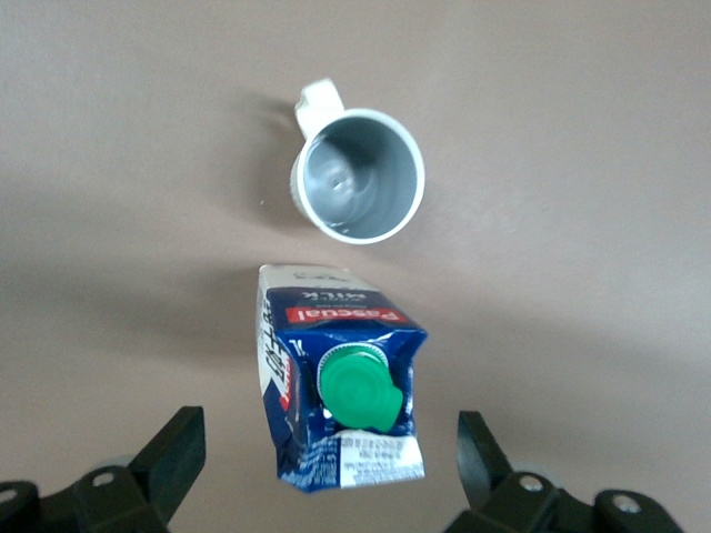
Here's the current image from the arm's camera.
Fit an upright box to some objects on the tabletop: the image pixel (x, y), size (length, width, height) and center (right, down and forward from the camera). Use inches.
blue milk carton: [336, 355]; [2.9, 2.8, 8.1]; [-1.0, 1.6, 10.7] in
white mug: [358, 174]; [3.9, 3.1, 3.8]; [-0.5, -2.7, 12.4] in

